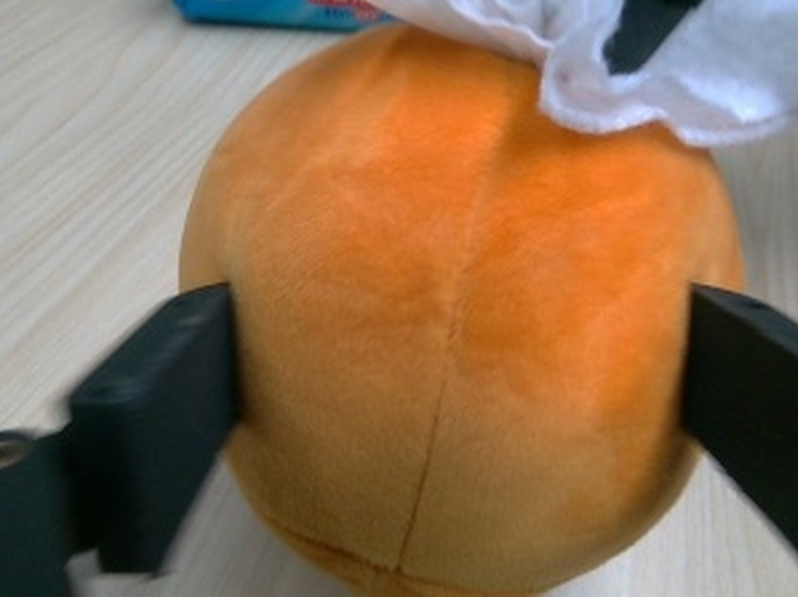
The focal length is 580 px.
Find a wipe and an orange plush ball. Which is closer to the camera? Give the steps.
Wipe: at (777, 51), depth ≈ 9.5 cm
Orange plush ball: at (457, 249), depth ≈ 7.3 cm
Compare the depths: 7.3 < 9.5
Closer: orange plush ball
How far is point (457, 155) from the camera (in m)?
0.077
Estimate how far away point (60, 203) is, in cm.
21.0
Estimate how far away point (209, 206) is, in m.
0.093
